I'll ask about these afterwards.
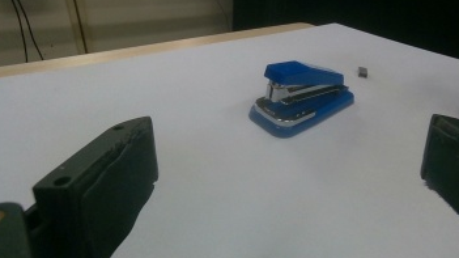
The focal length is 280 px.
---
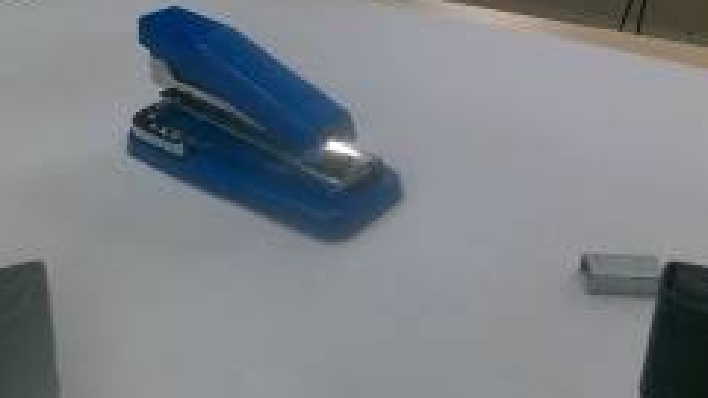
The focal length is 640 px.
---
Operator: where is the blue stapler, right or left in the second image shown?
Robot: left
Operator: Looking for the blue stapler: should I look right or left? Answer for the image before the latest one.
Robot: right
